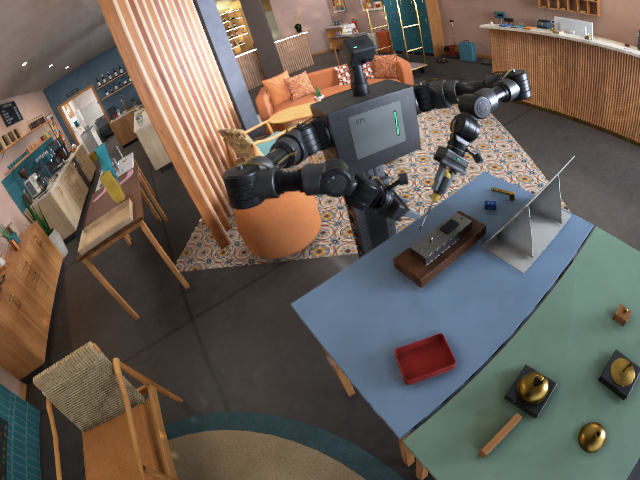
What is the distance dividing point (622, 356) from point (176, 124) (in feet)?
9.926

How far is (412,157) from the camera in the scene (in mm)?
3296

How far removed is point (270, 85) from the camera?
4357 millimetres

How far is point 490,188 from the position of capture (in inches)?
51.88

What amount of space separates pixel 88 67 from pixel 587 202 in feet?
36.183

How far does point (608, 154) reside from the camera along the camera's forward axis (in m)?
2.493

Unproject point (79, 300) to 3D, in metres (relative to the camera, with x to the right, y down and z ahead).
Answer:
(-2.763, 0.695, 2.991)

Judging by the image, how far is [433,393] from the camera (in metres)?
0.767

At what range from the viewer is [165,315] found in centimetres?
247.4

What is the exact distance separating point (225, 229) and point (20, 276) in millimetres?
2474

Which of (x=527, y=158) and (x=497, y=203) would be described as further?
(x=527, y=158)

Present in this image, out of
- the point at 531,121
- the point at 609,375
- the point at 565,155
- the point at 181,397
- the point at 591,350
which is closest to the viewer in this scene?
the point at 609,375

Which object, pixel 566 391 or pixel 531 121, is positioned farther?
pixel 531 121

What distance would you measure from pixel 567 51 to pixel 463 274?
3.850 metres

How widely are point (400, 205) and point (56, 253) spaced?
4.813 meters

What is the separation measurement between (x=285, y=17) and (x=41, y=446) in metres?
12.427

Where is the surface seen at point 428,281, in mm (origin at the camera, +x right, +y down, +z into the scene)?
(363, 139, 1044)

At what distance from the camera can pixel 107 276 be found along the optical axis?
3179mm

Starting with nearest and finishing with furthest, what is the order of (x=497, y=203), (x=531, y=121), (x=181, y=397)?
(x=497, y=203)
(x=181, y=397)
(x=531, y=121)

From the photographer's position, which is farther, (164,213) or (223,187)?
(164,213)

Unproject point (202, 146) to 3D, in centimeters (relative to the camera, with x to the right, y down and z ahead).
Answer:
(-118.4, -94.2, 304.6)

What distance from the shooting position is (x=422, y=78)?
17.719 feet

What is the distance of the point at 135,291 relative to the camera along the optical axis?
282.8 centimetres
